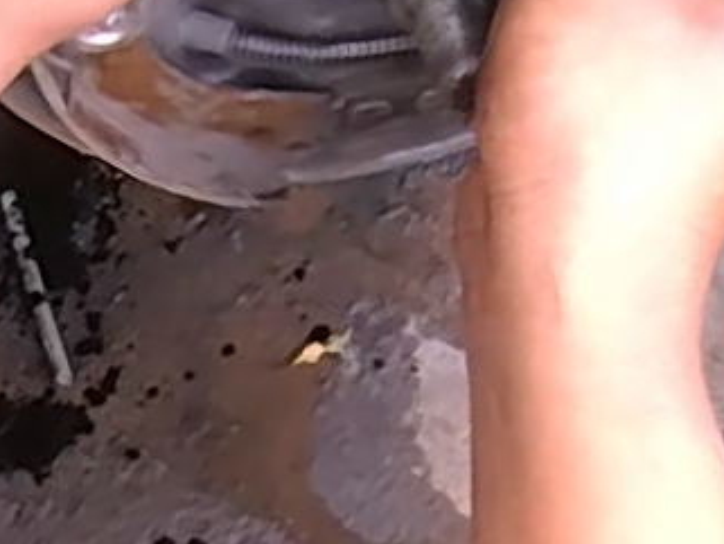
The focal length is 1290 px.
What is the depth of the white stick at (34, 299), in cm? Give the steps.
Endpoints: (4, 191), (66, 390)
True size ≈ 13.1 cm
Size in pixels = √((66 − 4)² + (390 − 191)²) = 208 px
Depth = focal length × true size ÷ size in pixels = 1290 × 13.1 ÷ 208 = 81.2 cm
